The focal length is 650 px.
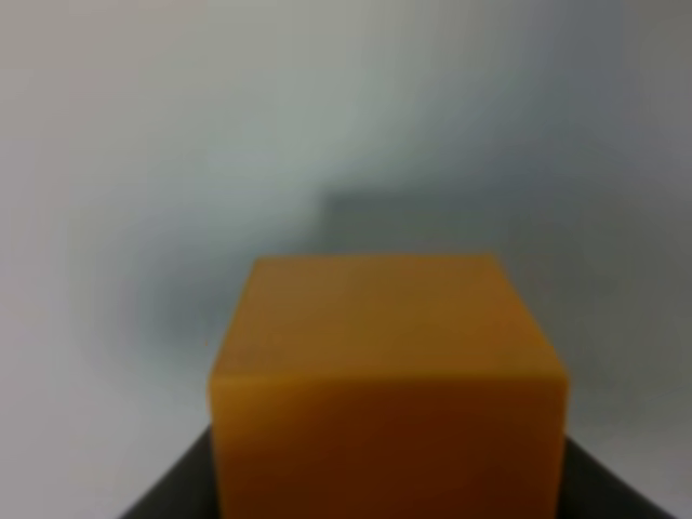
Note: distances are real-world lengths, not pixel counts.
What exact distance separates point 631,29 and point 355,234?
3.29 inches

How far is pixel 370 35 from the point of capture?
166 mm

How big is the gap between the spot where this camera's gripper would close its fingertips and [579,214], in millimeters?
85

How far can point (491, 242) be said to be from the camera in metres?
0.171

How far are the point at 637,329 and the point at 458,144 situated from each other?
6.6 centimetres

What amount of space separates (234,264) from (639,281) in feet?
0.347

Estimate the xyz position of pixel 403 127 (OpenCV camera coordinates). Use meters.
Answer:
(0.016, -0.035, 0.169)

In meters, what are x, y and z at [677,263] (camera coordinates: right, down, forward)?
(0.084, 0.000, 0.166)

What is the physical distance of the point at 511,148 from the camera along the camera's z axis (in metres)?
0.168

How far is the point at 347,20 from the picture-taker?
6.51 inches

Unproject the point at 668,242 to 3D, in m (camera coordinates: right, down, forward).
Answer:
(0.082, -0.005, 0.166)

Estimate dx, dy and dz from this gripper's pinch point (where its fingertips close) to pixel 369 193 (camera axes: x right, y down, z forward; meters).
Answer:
(0.002, -0.049, 0.050)

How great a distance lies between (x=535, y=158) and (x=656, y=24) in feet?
0.136

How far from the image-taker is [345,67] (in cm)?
16.7

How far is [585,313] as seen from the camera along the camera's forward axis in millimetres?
171

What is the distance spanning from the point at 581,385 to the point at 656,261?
1.47 inches

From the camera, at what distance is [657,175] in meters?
0.164

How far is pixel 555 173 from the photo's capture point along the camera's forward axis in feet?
0.548

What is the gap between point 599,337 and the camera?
17.2cm

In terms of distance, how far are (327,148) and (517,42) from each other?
5.4 centimetres
